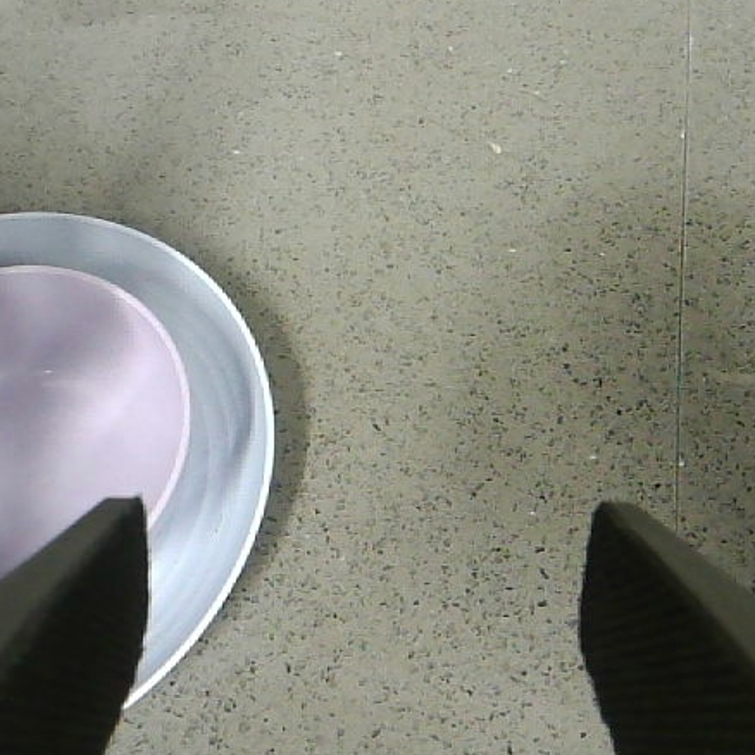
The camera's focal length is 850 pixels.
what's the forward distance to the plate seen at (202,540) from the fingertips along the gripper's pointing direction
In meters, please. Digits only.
0.176
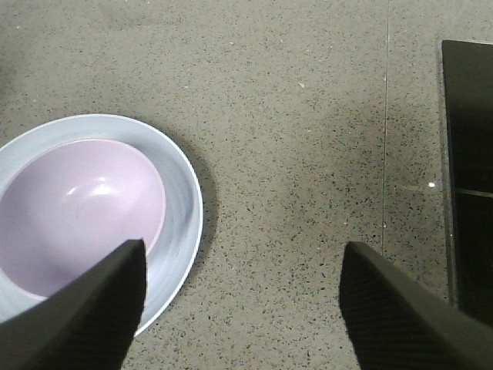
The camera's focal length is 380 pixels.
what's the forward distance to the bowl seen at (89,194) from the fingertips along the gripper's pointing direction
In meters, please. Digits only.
0.221
